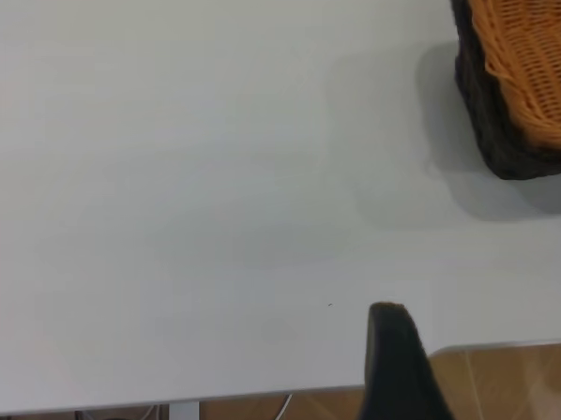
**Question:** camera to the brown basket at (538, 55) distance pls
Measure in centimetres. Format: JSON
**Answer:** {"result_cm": 51}

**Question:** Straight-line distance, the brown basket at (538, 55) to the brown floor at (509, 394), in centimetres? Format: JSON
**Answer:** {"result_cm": 117}

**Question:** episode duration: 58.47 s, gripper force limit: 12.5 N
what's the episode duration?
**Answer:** 58.47 s

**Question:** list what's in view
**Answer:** A white tabletop, part of a woven basket with a dark edge, a dark gripper finger, and some brown floor with a cable on it.

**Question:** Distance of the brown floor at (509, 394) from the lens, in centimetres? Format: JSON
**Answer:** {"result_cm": 145}

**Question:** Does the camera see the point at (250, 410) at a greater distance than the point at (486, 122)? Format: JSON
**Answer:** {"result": true}

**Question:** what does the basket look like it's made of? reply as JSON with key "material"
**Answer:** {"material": "woven wicker or a wicker-like material"}

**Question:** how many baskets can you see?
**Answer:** There is one basket, partly in view at the top right.

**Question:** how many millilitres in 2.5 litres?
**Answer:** 2.5 litres is 2500 millilitres.

